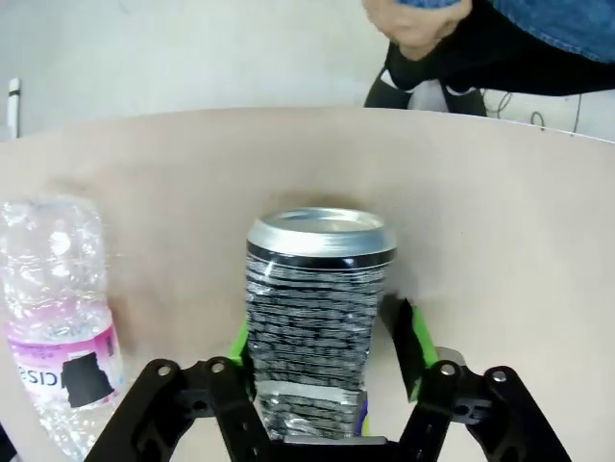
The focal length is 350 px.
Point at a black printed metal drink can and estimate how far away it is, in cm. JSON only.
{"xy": [319, 262], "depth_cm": 10.0}
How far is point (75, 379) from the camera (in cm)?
12.1
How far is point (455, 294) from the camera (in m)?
0.148
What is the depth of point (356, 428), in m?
0.119
